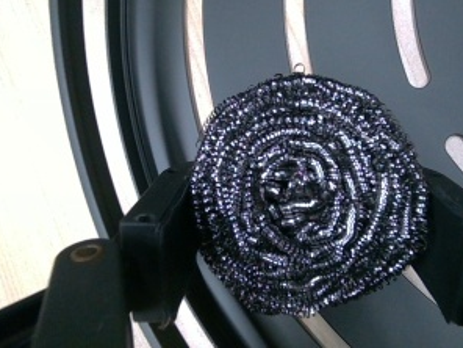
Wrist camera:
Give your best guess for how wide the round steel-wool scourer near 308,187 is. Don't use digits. Five centimetres.
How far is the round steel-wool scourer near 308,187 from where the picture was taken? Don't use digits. Six centimetres.
